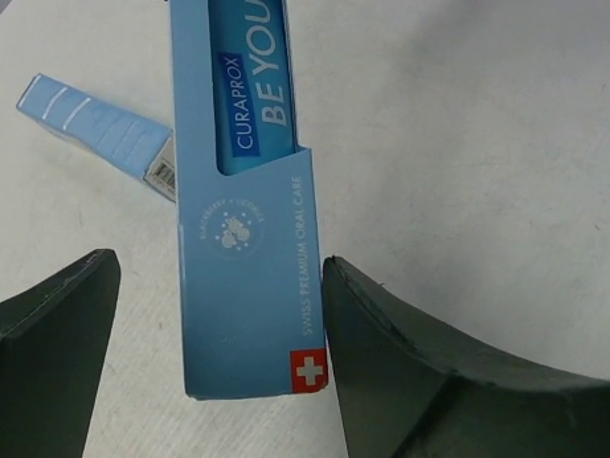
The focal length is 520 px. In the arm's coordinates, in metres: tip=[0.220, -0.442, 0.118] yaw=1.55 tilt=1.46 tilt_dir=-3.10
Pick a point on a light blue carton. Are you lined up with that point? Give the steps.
Light blue carton: pixel (254, 343)
Going straight down, the gripper lands at: (217, 267)
Gap right in the picture ≈ 0.012 m
Gap up in the picture ≈ -0.024 m
Picture right, in the arm's axes = (cos(yaw), sin(yaw)) = (cos(1.55), sin(1.55)) = (0.021, 1.000)
Picture up, in the arm's axes = (-sin(yaw), cos(yaw)) = (-1.000, 0.021)
Move = gap right × picture right + gap up × picture up = 0.012 × (0.021, 1.000) + (-0.024) × (-1.000, 0.021) = (0.024, 0.011) m
Target = tip + move = (0.220, -0.442) + (0.024, 0.011) = (0.244, -0.431) m
Length of the move = √(0.024² + 0.011²) = 0.026 m
Lined up (within 0.02 m)? 0.026 ≥ 0.02, so no
